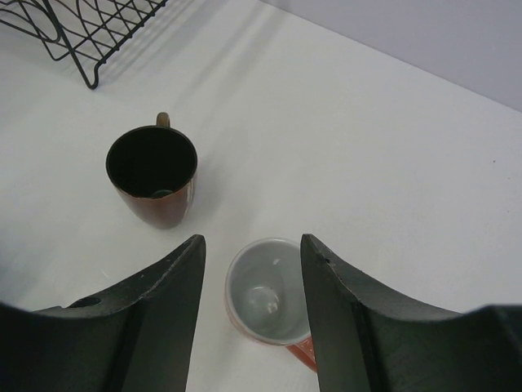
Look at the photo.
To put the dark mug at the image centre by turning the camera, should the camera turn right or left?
left
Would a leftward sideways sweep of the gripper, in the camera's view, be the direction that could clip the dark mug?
yes
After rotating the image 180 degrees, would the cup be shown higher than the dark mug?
yes
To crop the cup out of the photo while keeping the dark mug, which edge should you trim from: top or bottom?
bottom
